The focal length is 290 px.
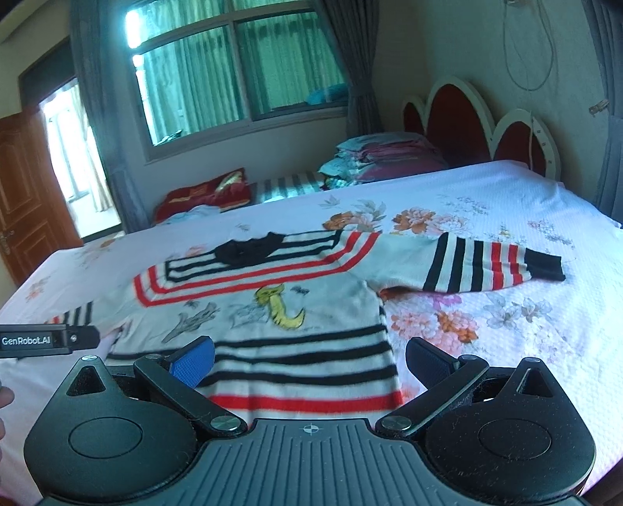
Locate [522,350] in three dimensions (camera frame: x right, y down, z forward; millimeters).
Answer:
(262, 101, 280)

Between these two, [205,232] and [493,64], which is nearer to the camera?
[205,232]

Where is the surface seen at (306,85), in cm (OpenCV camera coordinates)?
(-5.0, -150.6, 202.3)

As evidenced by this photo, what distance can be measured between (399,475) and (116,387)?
2.83 inches

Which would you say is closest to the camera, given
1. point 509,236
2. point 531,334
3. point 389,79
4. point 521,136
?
point 531,334

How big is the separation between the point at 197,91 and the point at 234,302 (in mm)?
2098

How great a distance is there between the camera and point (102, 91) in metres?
1.361

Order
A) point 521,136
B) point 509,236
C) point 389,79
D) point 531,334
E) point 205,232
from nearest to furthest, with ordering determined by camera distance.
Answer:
1. point 531,334
2. point 509,236
3. point 205,232
4. point 521,136
5. point 389,79

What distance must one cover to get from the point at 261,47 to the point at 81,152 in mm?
3060

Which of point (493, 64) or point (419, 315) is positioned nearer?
point (419, 315)

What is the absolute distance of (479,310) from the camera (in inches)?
13.95

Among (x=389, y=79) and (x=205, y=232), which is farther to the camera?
(x=389, y=79)

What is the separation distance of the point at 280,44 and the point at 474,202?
6.825 ft

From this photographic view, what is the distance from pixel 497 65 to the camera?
0.841 m

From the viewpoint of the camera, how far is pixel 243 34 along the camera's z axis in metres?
1.619

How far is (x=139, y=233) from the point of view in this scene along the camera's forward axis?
80.9 centimetres

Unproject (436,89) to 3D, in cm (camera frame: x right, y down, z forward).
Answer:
(72.1, -104.5, 132.3)

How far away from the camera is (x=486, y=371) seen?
2.95 inches

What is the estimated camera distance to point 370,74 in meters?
1.692

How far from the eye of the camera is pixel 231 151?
193.8 cm

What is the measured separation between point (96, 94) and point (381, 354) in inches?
93.44

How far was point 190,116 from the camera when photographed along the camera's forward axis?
188.4 cm

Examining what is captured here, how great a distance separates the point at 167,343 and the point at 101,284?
372 millimetres
